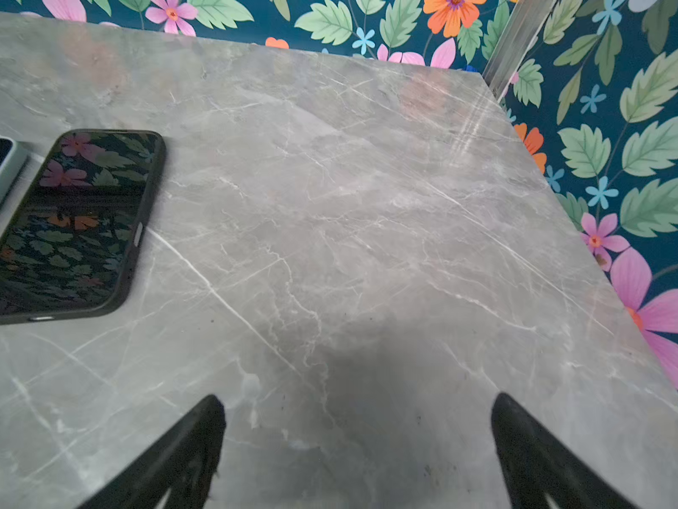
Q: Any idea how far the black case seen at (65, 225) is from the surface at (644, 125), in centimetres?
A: About 48.8 cm, straight-line.
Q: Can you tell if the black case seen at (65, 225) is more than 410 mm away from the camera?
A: no
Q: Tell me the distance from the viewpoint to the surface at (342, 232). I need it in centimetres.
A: That's 23.0 cm.
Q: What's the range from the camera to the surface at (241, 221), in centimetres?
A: About 22.4 cm from the camera.
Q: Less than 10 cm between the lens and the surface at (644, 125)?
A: no
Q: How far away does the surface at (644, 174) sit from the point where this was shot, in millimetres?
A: Looks like 259 mm.
